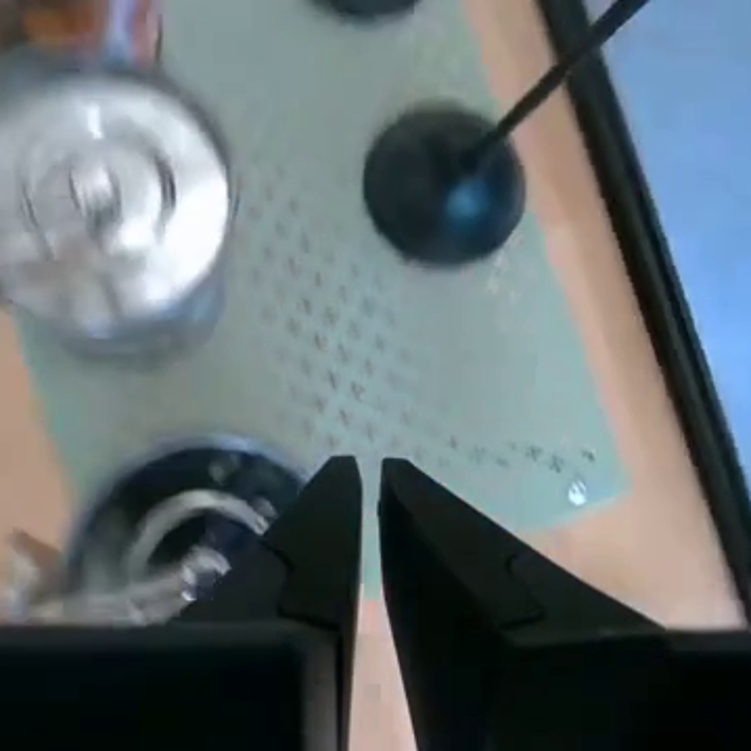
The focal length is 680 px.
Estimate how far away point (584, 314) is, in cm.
44.4
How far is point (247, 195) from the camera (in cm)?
27.6
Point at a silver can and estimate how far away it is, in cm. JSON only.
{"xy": [84, 226], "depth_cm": 18.0}
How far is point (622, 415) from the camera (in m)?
0.444
